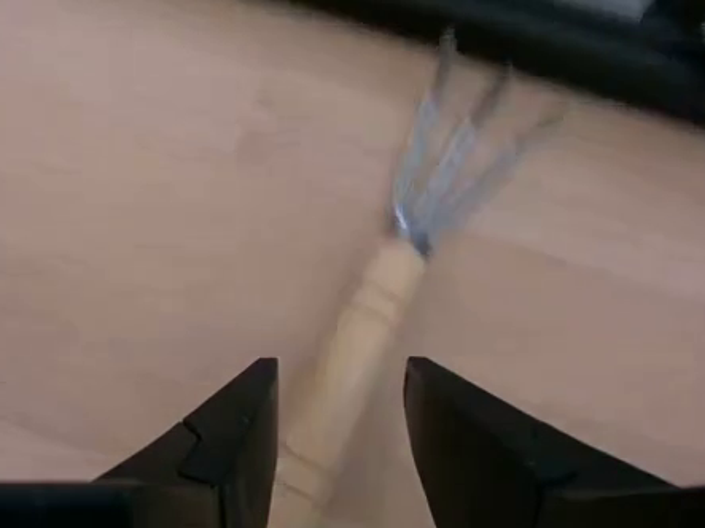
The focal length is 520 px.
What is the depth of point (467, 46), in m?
0.178
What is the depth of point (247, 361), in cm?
15.0
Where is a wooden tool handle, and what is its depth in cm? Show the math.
Pixel: (334, 392)
Edges: (289, 488), (394, 239)
Size in pixels = √((394 − 289)² + (488 − 239)²) = 270 px
True size ≈ 7.9 cm
Distance = focal length × true size ÷ size in pixels = 520 × 7.9 ÷ 270 = 15.2 cm
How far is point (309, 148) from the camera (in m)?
0.168
